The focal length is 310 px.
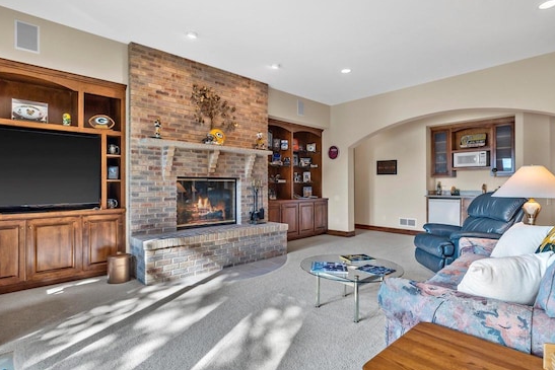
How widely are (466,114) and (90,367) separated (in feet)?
24.1

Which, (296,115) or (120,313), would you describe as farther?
(296,115)

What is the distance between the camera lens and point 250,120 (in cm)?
532

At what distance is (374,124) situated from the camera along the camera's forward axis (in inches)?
241

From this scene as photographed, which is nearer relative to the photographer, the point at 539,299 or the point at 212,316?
the point at 539,299

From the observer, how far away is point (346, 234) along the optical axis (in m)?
6.70

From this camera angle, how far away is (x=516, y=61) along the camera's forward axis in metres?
4.41

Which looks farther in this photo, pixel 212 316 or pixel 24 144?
pixel 24 144

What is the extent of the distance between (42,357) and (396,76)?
5.54m

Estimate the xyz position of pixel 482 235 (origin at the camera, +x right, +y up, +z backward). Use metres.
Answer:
(2.16, -0.53, -3.26)

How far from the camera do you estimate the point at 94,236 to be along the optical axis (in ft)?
12.2

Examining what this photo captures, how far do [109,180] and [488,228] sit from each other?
4684 millimetres

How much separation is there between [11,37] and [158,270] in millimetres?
2957

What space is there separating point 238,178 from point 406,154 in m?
4.29

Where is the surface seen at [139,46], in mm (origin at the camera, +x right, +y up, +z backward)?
(-1800, 1813, -3963)

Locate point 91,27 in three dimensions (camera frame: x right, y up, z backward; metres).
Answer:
(-2.16, 1.83, -3.53)

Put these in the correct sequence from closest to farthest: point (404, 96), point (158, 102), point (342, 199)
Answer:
point (158, 102)
point (404, 96)
point (342, 199)

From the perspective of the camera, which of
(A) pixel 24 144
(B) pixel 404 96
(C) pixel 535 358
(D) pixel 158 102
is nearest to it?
(C) pixel 535 358

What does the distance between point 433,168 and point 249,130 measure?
14.7 feet

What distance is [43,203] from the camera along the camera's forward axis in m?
3.43

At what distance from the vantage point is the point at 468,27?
3.50 m

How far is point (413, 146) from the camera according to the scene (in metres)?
7.16

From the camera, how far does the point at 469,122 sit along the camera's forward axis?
6482mm
